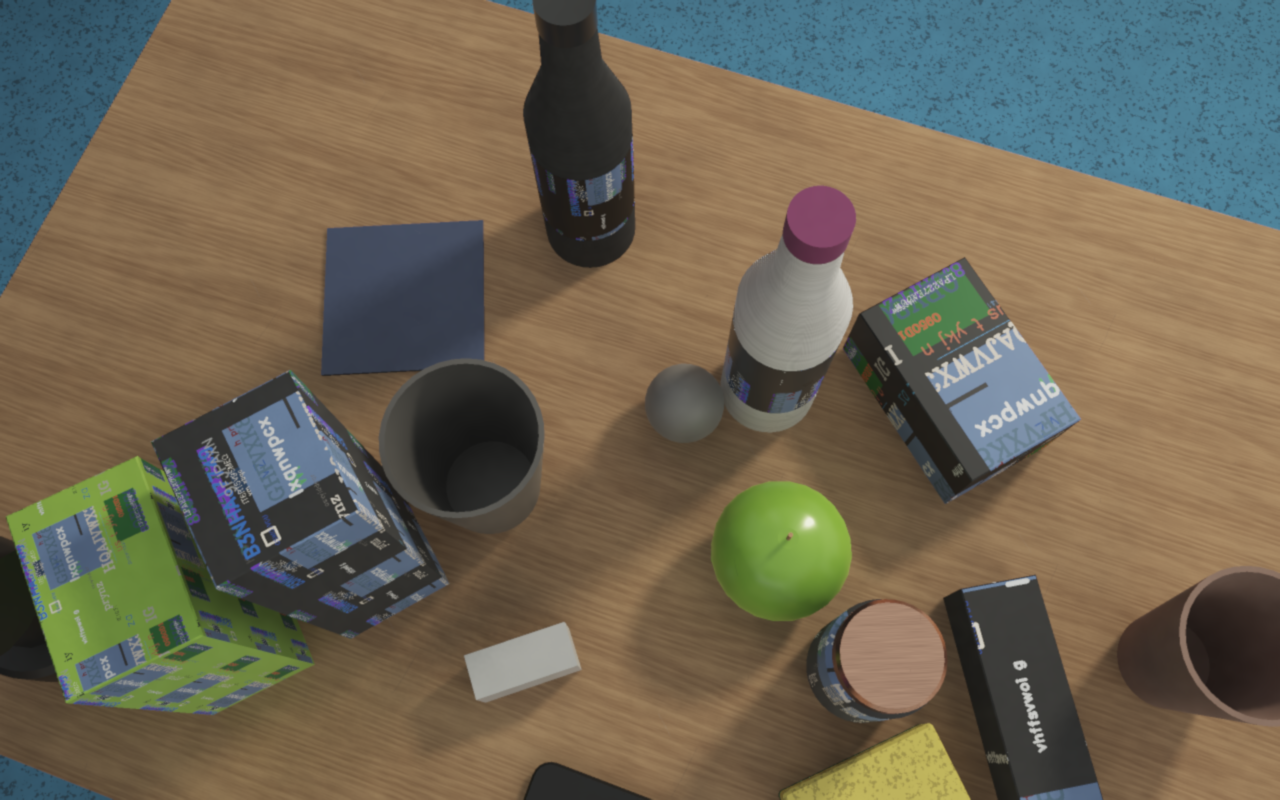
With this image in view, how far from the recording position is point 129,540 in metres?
0.490

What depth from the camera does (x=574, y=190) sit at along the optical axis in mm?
615

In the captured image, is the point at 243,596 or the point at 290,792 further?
the point at 290,792

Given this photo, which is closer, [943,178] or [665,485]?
[665,485]

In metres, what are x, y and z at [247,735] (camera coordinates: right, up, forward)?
(-0.228, -0.195, 0.623)

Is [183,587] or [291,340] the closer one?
[183,587]

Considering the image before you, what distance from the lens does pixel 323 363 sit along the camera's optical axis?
2.267ft

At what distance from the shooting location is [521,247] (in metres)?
0.718

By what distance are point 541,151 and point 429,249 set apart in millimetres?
158

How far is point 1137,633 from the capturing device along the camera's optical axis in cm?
60.2

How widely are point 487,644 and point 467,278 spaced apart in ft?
0.779

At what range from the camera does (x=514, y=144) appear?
74.2cm

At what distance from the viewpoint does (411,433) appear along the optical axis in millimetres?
599

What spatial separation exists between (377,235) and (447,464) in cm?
17.1

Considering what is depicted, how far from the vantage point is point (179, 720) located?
0.626 meters

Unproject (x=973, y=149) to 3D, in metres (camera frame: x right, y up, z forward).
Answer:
(0.229, 0.172, 0.737)

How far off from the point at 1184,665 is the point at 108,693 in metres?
0.512

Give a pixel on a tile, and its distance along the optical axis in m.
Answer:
(402, 297), 0.705 m

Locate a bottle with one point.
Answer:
(790, 315)
